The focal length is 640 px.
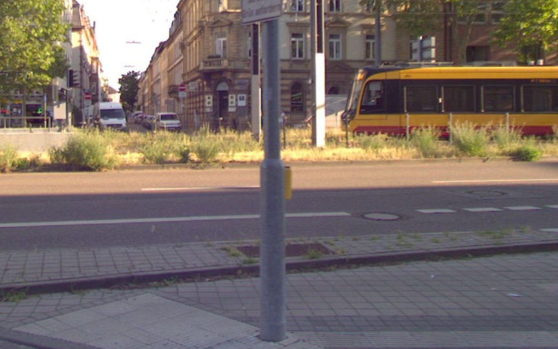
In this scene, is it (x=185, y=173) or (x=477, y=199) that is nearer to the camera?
(x=477, y=199)

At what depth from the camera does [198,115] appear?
192 feet

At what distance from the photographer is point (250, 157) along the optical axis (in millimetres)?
19198

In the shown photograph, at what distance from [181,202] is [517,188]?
255 inches

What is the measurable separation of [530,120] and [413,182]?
20.4 meters

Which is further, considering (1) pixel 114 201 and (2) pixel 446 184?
(2) pixel 446 184

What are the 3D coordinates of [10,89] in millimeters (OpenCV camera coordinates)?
(-16566, -4983, 37528)

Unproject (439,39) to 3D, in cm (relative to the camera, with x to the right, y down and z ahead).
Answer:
(1306, -1104, 5634)

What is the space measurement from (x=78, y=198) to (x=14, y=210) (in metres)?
1.50

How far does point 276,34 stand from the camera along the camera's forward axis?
2052 inches

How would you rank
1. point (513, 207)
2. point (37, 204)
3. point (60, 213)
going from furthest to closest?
point (513, 207), point (37, 204), point (60, 213)

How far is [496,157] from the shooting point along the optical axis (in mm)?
18032

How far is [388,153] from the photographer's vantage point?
17278 millimetres

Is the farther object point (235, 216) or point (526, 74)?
point (526, 74)

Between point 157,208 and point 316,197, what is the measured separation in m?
2.85

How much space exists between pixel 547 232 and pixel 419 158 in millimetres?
9651

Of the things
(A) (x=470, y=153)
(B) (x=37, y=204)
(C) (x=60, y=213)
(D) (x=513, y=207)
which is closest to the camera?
(C) (x=60, y=213)

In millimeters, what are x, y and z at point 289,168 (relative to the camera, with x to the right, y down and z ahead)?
(212, -163, 15781)

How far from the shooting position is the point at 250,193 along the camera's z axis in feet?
38.0

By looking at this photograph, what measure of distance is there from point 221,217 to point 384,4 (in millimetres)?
38891

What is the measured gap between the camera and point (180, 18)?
73.1 m

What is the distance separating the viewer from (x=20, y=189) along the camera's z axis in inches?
443

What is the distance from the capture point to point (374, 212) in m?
9.74
